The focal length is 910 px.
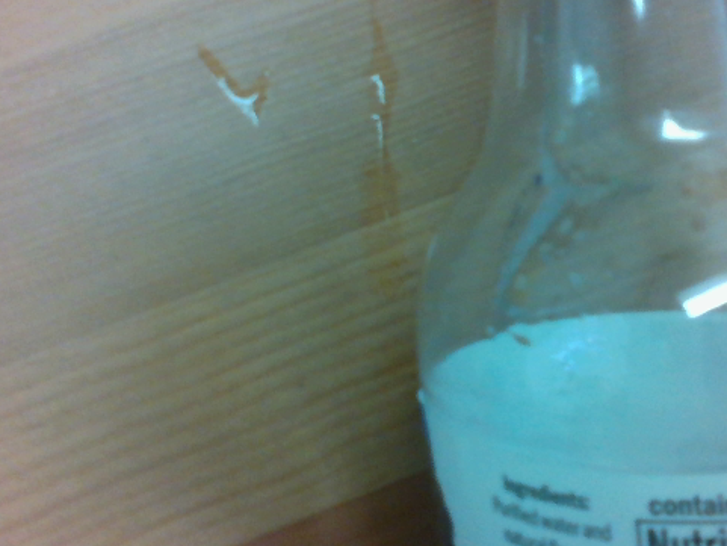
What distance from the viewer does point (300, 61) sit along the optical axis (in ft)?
0.405

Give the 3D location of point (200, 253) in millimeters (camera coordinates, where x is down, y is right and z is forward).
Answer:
(-3, -22, 127)

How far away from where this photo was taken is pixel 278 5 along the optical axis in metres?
0.122

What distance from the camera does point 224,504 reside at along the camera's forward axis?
0.433 ft

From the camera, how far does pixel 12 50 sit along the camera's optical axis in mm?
121

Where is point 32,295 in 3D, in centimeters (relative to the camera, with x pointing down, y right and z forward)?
(0.3, -4.4, 12.6)

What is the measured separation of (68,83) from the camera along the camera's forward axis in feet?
0.400

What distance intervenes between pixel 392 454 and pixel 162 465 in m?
0.032

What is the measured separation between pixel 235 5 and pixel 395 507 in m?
0.074

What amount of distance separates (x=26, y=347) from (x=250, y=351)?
30mm

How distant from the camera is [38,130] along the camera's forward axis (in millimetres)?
123

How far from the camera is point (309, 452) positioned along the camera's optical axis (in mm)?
132

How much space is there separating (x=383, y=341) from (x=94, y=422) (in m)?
0.041

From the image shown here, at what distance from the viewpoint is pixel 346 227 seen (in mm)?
127

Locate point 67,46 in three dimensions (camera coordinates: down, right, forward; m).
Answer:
(-0.030, -0.038, 0.121)

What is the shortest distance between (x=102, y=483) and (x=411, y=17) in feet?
0.253

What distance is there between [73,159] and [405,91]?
4.5cm

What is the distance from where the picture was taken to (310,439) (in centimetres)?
13.1
